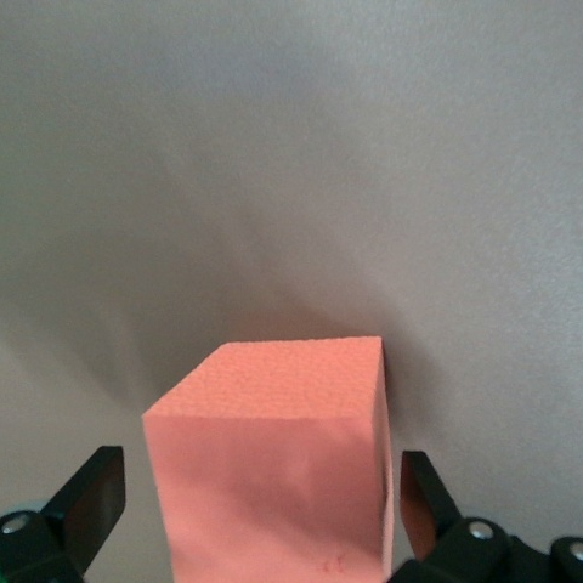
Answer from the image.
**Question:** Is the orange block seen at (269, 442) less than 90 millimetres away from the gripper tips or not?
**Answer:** Yes

